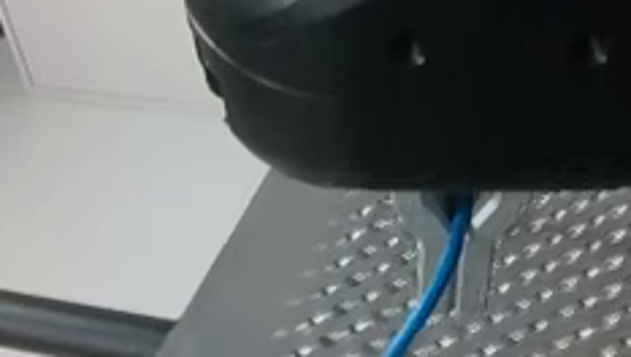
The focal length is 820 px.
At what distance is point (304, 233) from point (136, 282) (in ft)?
3.443

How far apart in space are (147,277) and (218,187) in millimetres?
256

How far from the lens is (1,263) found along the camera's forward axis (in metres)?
1.486

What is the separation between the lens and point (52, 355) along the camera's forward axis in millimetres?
435

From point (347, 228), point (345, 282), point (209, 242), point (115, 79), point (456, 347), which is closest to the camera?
point (456, 347)

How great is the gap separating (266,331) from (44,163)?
1.438 m

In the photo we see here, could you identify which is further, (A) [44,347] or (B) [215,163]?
(B) [215,163]

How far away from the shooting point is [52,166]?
170.7 centimetres

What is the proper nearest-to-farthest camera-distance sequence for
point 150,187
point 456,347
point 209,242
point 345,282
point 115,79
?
1. point 456,347
2. point 345,282
3. point 209,242
4. point 150,187
5. point 115,79

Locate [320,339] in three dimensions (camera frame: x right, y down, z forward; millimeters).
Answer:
(2, 73, 370)

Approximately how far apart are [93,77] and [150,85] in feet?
0.438

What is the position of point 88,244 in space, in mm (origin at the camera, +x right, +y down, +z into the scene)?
(-403, 120, 1507)

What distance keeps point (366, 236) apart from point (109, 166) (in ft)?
4.412

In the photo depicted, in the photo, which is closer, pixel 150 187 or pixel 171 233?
pixel 171 233

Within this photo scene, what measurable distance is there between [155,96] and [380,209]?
1463 mm

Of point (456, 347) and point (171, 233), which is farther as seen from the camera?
point (171, 233)

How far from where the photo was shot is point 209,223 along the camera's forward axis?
5.025ft

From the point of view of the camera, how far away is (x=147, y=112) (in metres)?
1.847

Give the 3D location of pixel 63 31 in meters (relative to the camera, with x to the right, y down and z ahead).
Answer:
(-0.521, -0.305, 1.807)

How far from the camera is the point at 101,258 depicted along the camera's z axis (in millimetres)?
1478

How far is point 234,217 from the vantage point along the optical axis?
1.536 m

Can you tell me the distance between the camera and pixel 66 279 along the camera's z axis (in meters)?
1.440

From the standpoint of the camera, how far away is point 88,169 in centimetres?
169.3
